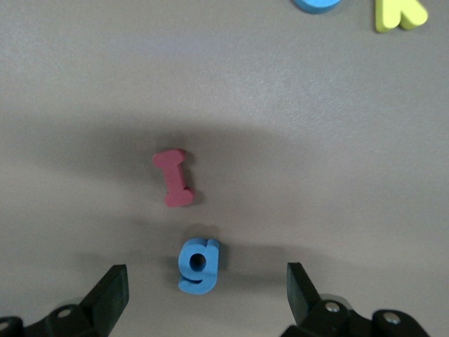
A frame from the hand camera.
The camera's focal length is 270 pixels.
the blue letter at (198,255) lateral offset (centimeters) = left: 0.6
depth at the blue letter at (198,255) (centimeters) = 16.8
